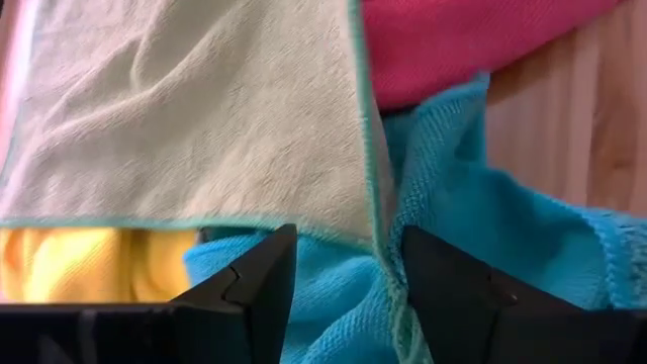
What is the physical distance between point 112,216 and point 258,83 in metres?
0.124

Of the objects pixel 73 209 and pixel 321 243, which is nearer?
pixel 321 243

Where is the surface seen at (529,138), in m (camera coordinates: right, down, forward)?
(0.097, -0.023, 0.154)

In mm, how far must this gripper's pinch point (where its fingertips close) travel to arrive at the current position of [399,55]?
95

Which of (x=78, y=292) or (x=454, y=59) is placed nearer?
(x=454, y=59)

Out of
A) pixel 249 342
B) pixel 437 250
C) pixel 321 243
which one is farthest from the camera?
pixel 321 243

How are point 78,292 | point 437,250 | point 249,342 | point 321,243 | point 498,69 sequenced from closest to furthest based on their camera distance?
point 249,342 < point 437,250 < point 321,243 < point 498,69 < point 78,292

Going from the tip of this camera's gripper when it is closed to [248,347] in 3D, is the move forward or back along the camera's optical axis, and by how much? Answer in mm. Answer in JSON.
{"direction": "back", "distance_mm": 54}

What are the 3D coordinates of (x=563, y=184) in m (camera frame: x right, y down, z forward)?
(0.108, -0.001, 0.147)

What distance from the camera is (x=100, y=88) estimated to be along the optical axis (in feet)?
0.767

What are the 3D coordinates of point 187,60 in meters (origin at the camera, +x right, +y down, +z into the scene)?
(-0.084, -0.076, 0.197)

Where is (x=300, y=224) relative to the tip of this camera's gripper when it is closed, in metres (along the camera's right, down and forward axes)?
(-0.021, -0.002, 0.033)

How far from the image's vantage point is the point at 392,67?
0.155 meters

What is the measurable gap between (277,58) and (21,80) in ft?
0.947

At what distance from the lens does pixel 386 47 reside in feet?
0.511

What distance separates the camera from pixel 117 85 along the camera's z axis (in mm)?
229

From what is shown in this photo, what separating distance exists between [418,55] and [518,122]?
0.192ft

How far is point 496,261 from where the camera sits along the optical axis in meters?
0.132

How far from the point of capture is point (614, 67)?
0.146 meters

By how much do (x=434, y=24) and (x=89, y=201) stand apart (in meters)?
0.229

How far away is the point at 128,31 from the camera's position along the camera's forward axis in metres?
0.251

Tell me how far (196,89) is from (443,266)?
0.176 metres

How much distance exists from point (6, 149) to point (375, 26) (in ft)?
1.149

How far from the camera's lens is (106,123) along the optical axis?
21.1 cm

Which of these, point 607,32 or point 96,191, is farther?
point 96,191

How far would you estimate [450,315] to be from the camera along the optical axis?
7.3 centimetres

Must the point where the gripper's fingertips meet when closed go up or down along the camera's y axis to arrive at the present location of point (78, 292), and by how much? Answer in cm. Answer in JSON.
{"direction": "down", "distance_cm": 4.6}
